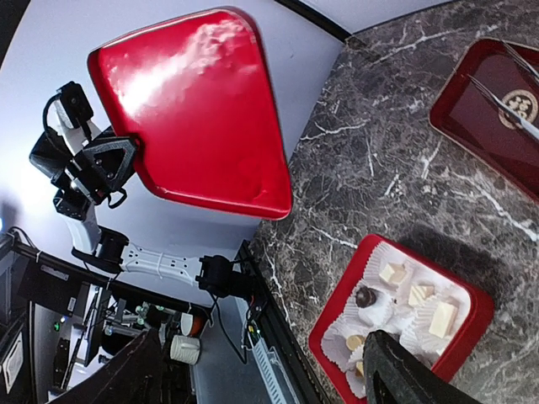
1. Please estimate the fingertips' distance from the dark red tray near <463, 115>.
The gap is 15.5 inches.
2. How far ahead along the tool axis is the red box near <477, 320> from the TCP?
Approximately 2.7 inches.
3. The red box near <477, 320>: left or right of the hand?
The red box near <477, 320>? right.
